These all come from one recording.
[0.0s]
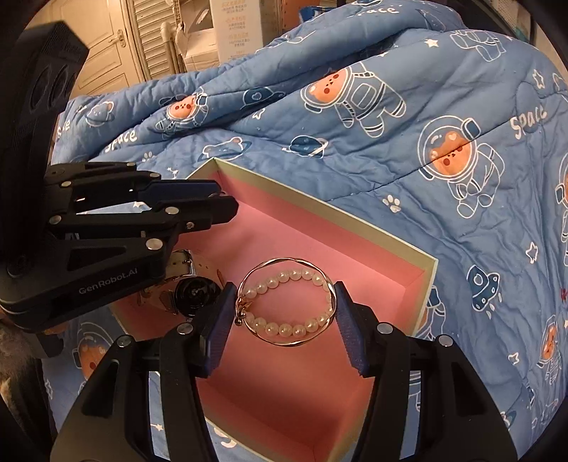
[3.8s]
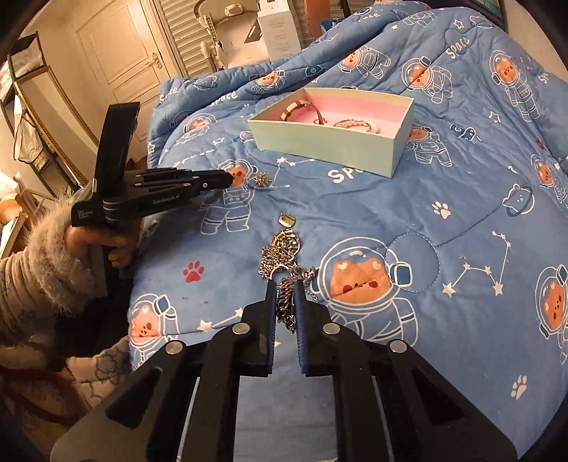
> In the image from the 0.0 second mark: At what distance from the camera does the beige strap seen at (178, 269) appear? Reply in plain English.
The camera sees the beige strap seen at (178, 269) at a depth of 11.5 cm.
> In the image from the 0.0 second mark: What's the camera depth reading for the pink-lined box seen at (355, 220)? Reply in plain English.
The camera sees the pink-lined box seen at (355, 220) at a depth of 13.8 cm.
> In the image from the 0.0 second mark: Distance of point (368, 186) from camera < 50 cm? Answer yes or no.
Yes
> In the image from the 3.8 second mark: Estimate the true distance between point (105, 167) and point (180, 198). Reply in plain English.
The Euclidean distance from point (105, 167) to point (180, 198) measures 7.7 cm.
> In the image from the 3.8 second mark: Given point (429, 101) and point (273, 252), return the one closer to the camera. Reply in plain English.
Between point (429, 101) and point (273, 252), the one closer to the camera is point (273, 252).
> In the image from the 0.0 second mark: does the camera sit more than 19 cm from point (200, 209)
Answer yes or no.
No
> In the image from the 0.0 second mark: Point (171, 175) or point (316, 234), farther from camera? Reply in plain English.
From the camera's viewpoint, the farther of point (171, 175) and point (316, 234) is point (171, 175).
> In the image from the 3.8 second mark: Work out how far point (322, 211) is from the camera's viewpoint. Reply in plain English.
Seen from the camera, point (322, 211) lies at a depth of 20.2 cm.
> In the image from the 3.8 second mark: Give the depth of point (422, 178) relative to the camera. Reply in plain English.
The range from the camera to point (422, 178) is 20.1 cm.
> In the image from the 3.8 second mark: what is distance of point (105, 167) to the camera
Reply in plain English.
The distance from the camera to point (105, 167) comes out to 13.0 cm.
